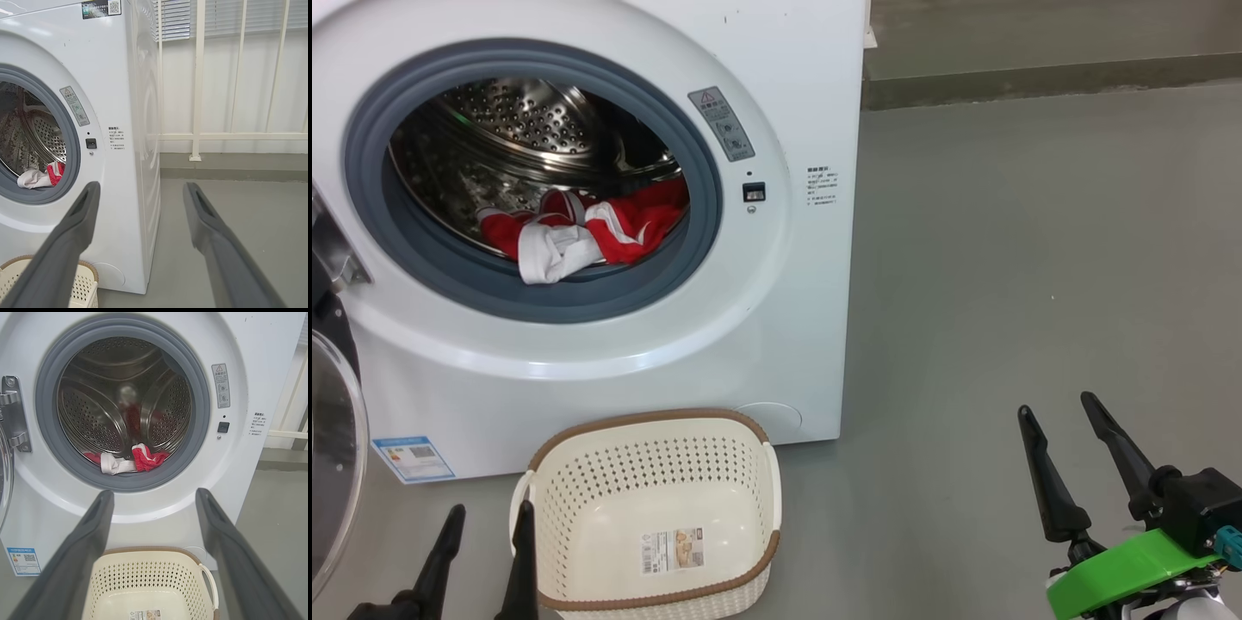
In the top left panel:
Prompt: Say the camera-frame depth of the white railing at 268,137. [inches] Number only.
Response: 53.1

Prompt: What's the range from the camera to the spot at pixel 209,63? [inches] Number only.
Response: 53.4

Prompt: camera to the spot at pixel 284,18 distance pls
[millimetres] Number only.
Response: 1155

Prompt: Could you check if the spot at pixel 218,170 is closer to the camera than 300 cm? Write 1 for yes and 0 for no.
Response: 1

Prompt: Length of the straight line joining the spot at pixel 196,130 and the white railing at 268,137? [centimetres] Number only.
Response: 42.8

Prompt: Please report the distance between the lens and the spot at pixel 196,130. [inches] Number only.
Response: 54.3

